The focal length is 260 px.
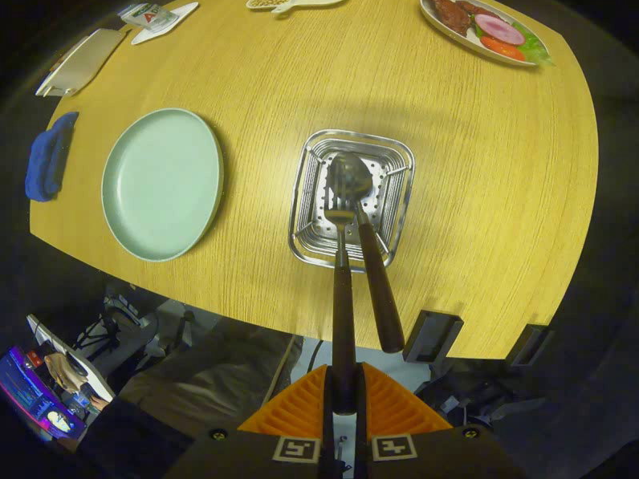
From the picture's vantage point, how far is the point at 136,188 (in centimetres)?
30.3

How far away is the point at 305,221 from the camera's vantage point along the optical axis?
251 mm

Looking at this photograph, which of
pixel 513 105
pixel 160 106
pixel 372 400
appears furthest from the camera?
pixel 160 106

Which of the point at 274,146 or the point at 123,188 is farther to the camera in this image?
the point at 123,188

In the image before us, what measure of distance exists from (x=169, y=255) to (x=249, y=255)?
0.11 meters

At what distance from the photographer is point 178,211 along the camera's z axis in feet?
0.99

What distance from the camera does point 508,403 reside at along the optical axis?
0.37 metres

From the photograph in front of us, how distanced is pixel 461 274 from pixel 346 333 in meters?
0.20

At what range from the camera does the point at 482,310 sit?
275 millimetres

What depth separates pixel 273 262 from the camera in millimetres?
302

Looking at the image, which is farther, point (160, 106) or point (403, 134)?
point (160, 106)

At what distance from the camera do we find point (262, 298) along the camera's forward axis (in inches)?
12.40

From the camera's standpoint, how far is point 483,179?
245mm

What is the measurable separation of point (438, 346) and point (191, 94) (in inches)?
19.86

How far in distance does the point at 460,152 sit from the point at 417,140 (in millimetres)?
50

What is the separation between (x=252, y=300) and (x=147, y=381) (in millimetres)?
317

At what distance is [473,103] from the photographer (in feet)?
0.75

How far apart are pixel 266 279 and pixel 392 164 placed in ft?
0.67

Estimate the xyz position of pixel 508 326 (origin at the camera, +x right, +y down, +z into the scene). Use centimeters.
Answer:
(25.7, 13.0, 27.3)

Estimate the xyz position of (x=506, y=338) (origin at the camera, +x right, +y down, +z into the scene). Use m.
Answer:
(0.262, 0.155, 0.277)

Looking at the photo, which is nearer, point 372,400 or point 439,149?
point 372,400

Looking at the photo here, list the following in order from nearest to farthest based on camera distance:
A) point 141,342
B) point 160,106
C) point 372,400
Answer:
point 372,400 < point 160,106 < point 141,342

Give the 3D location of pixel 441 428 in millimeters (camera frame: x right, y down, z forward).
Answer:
(42, 76, 62)
